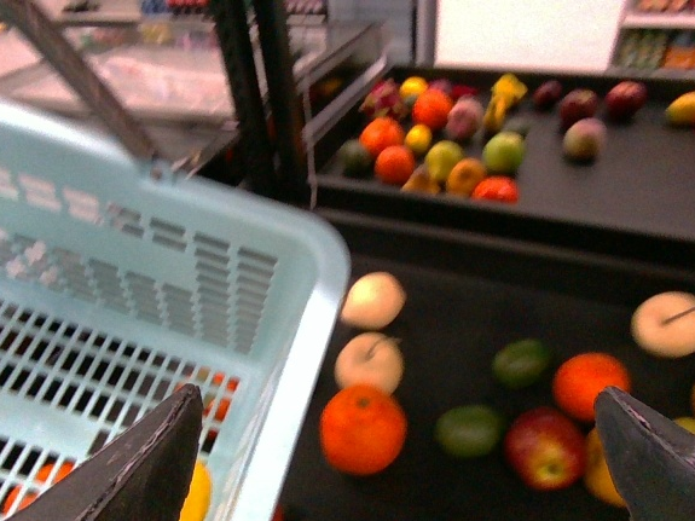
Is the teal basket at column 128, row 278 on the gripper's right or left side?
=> left
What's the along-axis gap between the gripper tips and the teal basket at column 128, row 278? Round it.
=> around 25 centimeters
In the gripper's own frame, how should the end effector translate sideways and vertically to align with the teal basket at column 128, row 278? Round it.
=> left: 18 centimeters / down: 10 centimeters
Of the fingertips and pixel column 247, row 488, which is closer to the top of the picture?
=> the fingertips
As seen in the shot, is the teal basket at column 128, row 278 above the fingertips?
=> yes
